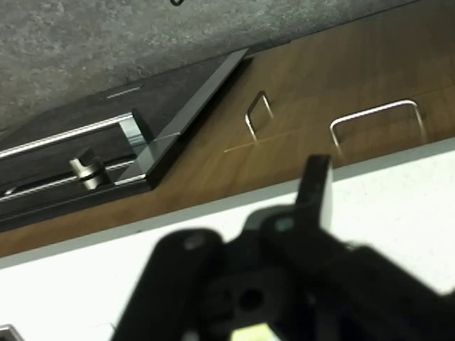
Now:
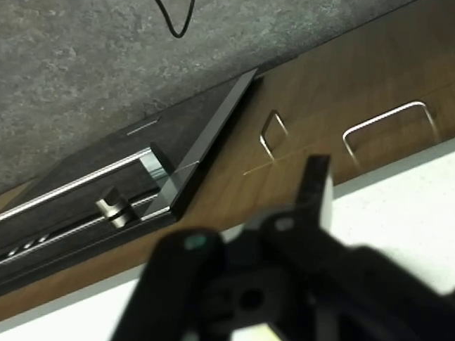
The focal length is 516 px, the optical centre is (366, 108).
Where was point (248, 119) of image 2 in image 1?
[234, 97]
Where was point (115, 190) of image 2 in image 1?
[90, 152]
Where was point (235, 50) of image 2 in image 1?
[227, 28]
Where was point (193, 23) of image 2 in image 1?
out of view
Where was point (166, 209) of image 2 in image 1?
[141, 176]
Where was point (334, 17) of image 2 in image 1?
[331, 7]
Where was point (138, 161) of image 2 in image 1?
[116, 125]
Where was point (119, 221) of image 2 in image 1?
[91, 183]
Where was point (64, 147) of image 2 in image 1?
[39, 102]
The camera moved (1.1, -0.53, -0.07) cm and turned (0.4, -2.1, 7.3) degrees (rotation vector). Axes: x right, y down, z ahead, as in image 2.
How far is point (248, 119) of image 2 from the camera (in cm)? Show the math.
Same point in image 1: (234, 97)
Lens distortion: small
Without the rotation = (234, 97) rotated by (-0.4, 2.1, -7.3) degrees = (254, 116)
Shift in x = 254 - 248 = 6 px, too small to triangulate
Depth by eye: about 98.3 cm
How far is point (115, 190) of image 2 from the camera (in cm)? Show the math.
Same point in image 1: (90, 152)
Lens distortion: small
Without the rotation = (90, 152) rotated by (-0.4, 2.1, -7.3) degrees = (121, 188)
Shift in x = 121 - 115 = 6 px, too small to triangulate
Depth by eye: about 75.9 cm
